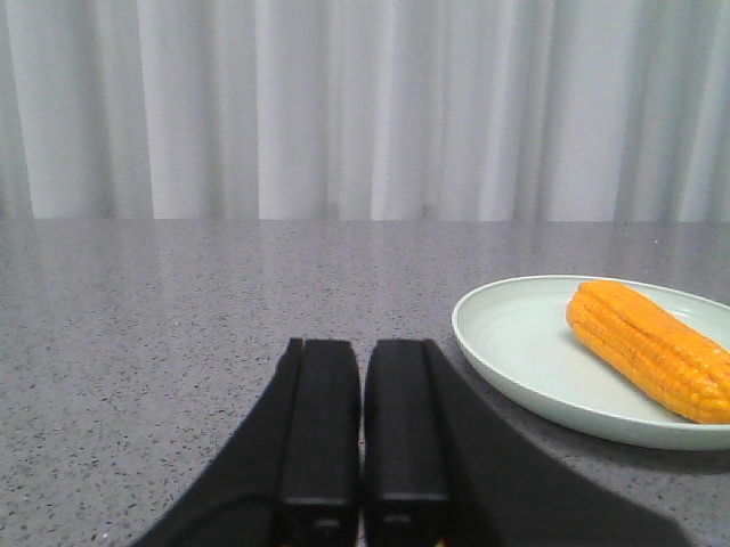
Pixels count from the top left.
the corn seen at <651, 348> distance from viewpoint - 30.4 cm.
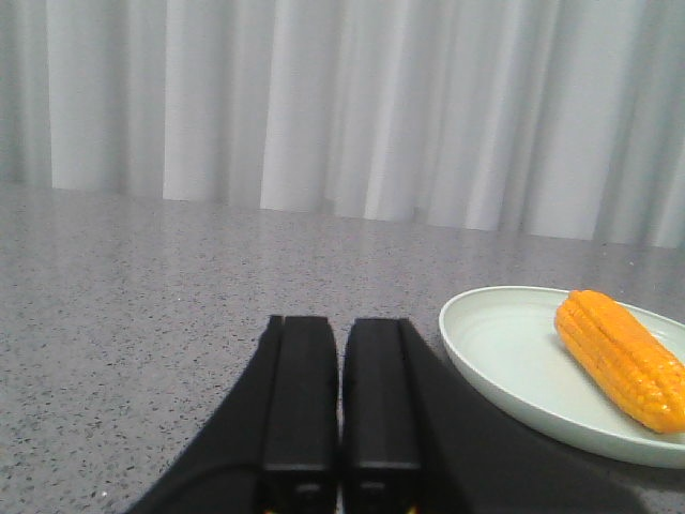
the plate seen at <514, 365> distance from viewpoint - 35.0 cm.
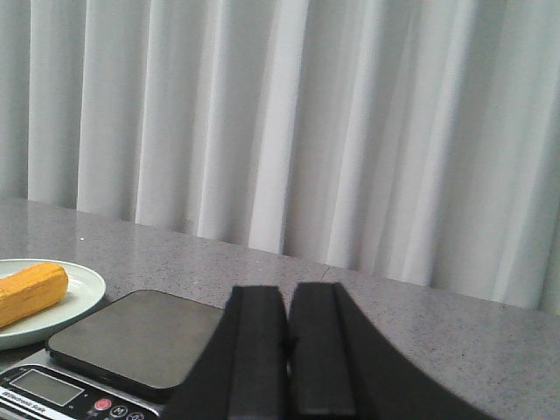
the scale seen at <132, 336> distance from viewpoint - 38.9 cm.
